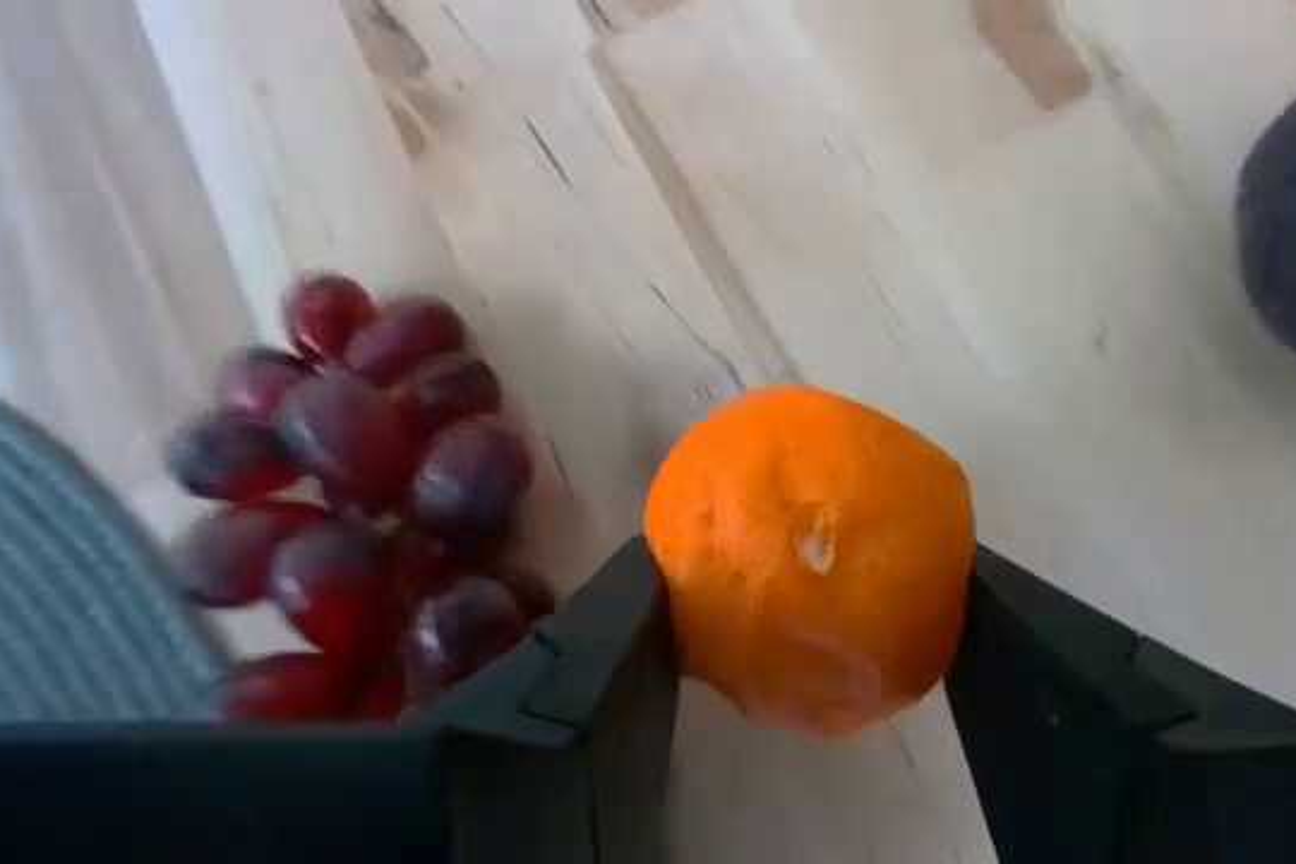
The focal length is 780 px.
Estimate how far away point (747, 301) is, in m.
0.149
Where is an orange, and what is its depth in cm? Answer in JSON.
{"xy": [807, 505], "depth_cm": 8.5}
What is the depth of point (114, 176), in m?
0.169
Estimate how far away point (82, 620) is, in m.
0.147
